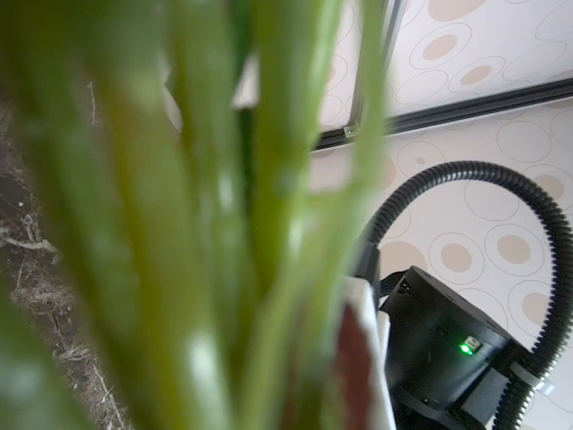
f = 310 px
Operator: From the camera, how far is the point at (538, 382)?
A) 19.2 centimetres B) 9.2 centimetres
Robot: A
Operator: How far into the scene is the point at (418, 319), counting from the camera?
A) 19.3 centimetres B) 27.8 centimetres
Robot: A
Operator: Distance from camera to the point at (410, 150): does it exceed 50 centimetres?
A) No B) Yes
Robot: B
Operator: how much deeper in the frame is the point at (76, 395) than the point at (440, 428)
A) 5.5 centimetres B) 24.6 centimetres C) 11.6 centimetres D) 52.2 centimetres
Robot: A
